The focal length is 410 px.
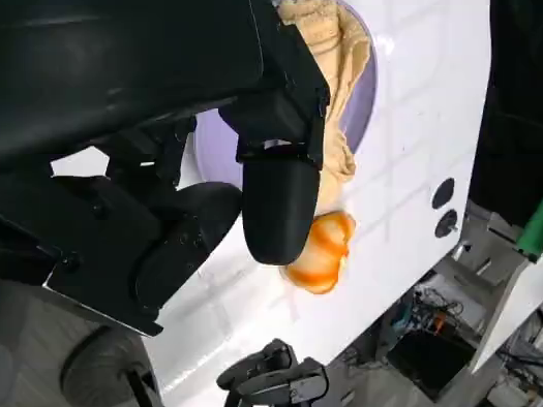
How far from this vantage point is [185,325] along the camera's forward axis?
1.404ft

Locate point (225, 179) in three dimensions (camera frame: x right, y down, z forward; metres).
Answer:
(-0.040, -0.022, 0.360)

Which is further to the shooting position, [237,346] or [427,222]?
[427,222]

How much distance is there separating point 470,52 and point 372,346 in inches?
46.01

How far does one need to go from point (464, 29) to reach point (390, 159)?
181 mm

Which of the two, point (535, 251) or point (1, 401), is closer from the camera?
point (1, 401)

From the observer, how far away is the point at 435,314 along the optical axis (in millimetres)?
2489

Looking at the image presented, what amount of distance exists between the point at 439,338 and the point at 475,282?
1.419 meters

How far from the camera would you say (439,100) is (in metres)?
0.526

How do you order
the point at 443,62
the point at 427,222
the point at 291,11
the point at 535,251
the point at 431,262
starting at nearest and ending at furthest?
the point at 291,11 < the point at 443,62 < the point at 427,222 < the point at 431,262 < the point at 535,251

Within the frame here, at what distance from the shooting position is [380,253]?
628 millimetres

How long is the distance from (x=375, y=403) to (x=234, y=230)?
299.7 cm

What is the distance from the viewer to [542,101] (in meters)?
0.778

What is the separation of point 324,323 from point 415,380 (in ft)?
6.959

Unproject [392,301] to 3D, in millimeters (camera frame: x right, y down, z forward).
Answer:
(220, 178, 749)

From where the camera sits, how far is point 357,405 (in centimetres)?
271.7

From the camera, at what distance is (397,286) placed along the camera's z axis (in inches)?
28.81

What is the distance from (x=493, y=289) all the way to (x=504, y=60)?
2.497ft

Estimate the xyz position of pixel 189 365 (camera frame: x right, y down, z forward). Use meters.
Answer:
(-0.092, 0.183, 0.464)

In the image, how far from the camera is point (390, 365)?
2.588 m

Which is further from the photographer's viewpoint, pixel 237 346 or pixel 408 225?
pixel 408 225

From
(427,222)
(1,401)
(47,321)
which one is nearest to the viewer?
(1,401)

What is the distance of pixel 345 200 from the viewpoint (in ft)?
1.647
